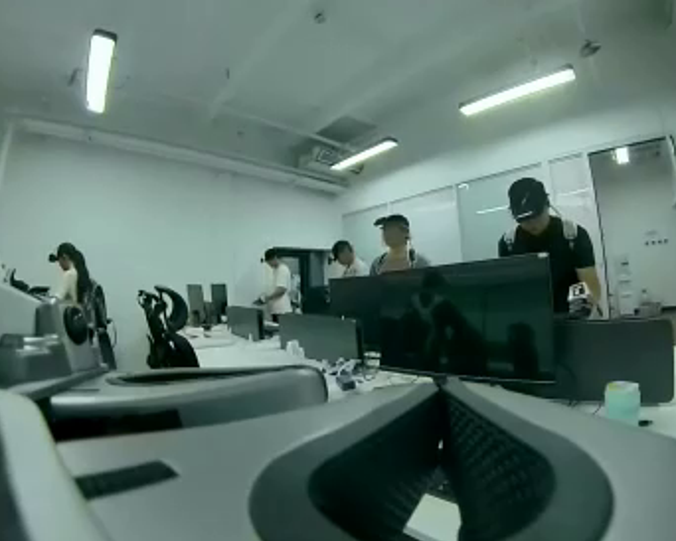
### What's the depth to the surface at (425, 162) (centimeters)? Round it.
381cm

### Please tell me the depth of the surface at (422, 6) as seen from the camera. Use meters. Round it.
2.06m

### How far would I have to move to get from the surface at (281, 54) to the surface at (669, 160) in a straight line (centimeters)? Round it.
418cm

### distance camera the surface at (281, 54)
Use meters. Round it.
2.90m

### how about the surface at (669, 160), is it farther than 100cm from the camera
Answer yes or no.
yes

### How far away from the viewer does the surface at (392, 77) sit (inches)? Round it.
116in

